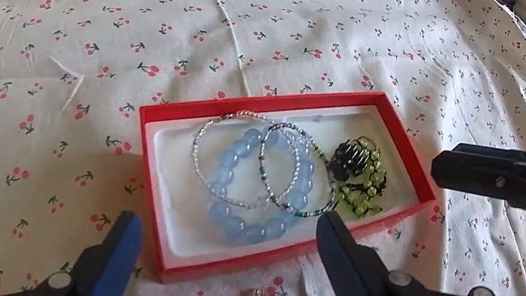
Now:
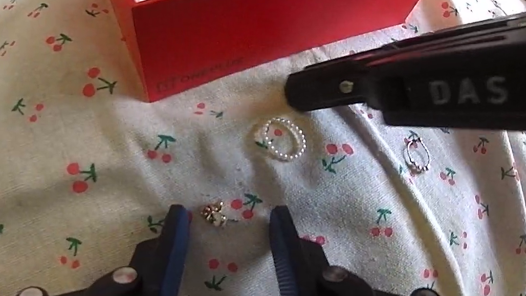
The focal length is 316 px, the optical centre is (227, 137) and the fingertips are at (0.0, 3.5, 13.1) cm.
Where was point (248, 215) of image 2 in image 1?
out of view
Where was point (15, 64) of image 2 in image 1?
[63, 228]
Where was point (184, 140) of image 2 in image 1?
out of view
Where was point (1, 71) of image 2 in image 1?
[50, 227]
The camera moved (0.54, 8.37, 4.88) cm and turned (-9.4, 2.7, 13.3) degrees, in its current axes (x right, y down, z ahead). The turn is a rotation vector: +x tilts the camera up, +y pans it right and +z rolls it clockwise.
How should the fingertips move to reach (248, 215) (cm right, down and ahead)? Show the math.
Match in image 1: out of view, so can't triangulate
Estimated depth ≈ 12.1 cm
Right of the camera = (x - centre x) × depth / focal length = (248 - 227) × 12.1 / 316 = 0.8 cm
Down from the camera = (y - centre y) × depth / focal length = (215 - 137) × 12.1 / 316 = 3.0 cm
From the fingertips = (right, down, depth) - fingertips = (0.8, 3.0, 12.1) - (0.0, 3.5, 13.1) = (0.8, -0.5, -1.0) cm
Between the fingers? yes
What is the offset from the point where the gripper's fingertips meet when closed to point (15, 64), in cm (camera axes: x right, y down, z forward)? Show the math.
Match in image 1: (63, 228)
Lens distortion: too large to triangulate
Estimated depth ≈ 12.4 cm
Right of the camera ≈ -10.2 cm
Down from the camera ≈ -3.5 cm
From the fingertips = (right, down, depth) - fingertips = (-10.2, -3.5, 12.4) - (0.0, 3.5, 13.1) = (-10.2, -7.0, -0.7) cm
Between the fingers? no
